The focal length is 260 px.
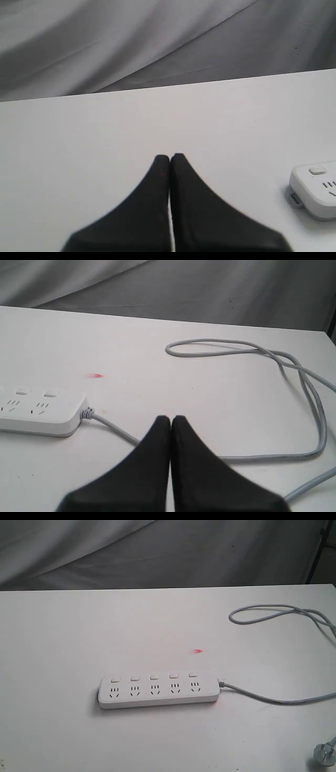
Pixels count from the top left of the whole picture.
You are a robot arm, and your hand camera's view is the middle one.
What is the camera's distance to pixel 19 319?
664 mm

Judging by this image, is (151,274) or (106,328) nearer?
(106,328)

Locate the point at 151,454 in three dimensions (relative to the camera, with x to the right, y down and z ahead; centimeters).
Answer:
(-0.5, 2.5, 8.1)

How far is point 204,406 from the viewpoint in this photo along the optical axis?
408 millimetres

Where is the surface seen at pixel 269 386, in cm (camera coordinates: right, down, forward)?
(18.0, 1.9, 46.0)

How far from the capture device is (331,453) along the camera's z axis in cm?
34.1

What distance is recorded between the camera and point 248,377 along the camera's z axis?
0.48m

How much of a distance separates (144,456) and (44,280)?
1.24 meters

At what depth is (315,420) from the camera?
0.39 meters

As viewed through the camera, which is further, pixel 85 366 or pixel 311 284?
pixel 311 284

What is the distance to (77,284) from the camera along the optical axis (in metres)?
1.14

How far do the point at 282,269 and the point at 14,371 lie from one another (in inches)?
42.54

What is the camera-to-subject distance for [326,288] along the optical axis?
3.656 ft

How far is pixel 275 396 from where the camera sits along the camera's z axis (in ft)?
1.43

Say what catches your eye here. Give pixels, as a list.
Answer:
- cord [113, 426]

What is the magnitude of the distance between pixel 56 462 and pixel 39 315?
50.0 cm

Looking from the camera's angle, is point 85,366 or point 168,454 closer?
point 168,454

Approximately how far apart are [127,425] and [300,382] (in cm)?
32.0
